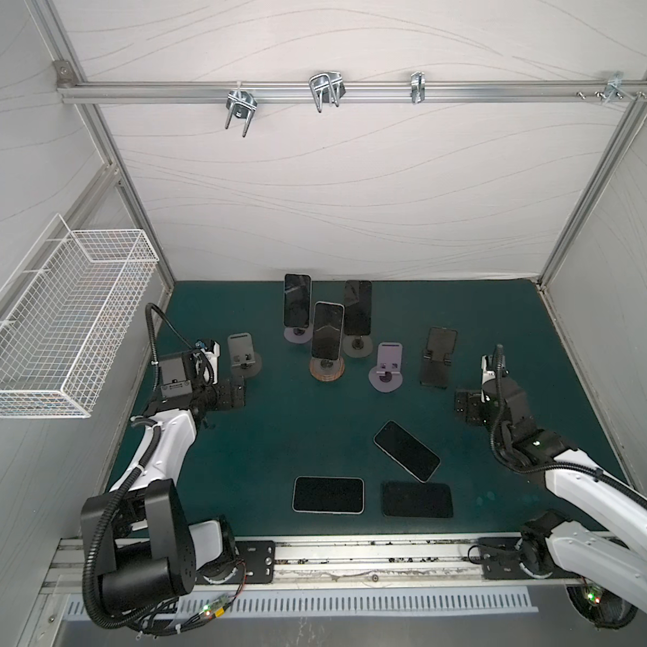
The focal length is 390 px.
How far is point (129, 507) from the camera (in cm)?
44.6
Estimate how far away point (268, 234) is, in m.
1.130
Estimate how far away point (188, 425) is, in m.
0.603
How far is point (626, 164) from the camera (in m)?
0.938
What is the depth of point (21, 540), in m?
0.684
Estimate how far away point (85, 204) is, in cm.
83.6
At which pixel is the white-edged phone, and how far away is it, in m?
(319, 494), 0.825 m
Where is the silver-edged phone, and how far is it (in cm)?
(417, 458), 89.4 cm
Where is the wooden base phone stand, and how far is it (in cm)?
(325, 370), 103.8 cm
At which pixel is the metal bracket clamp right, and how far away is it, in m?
(613, 87), 0.788 m
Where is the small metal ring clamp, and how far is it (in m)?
(418, 90), 0.804 m
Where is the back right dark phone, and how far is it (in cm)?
(358, 297), 100.8 cm
